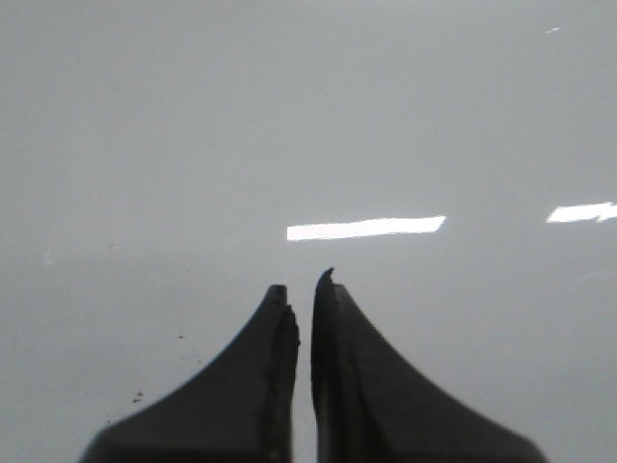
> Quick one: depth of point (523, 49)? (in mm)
It's roughly 315 mm from the lens.
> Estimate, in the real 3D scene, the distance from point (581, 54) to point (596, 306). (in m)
The distance is about 0.167 m.
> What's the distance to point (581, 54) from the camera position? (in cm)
It's 31.9 cm away.
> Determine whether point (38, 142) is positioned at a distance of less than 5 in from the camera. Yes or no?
No
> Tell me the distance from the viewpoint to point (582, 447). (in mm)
306 mm from the camera.
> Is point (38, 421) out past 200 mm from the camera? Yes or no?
Yes
